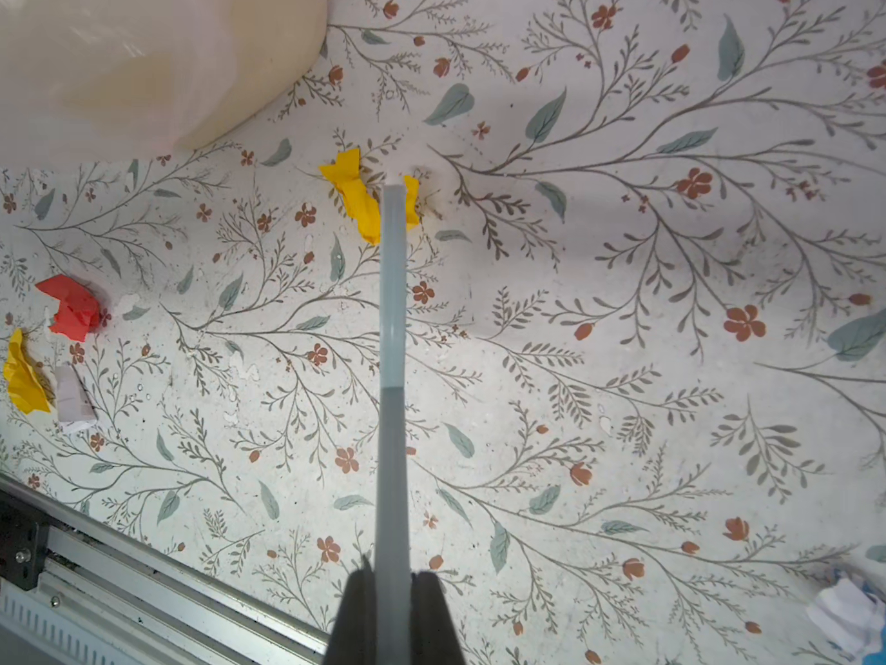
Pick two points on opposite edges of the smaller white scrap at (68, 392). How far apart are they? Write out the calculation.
Real size ≈ 5.8 cm
Edge pixels: (61, 365), (80, 431)
Size in the image = √((80 - 61)² + (431 - 365)²) = 69 px
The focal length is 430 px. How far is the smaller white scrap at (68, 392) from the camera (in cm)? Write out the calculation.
Distance from the camera = focal length · real size / size in the image = 430 · 5.8 / 69 = 36.1 cm
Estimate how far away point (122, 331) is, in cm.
37.6
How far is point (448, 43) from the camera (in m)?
0.28
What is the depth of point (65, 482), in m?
0.40
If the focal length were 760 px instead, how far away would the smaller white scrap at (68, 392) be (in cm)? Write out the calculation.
Distance from the camera = focal length · real size / size in the image = 760 · 5.8 / 69 = 63.9 cm
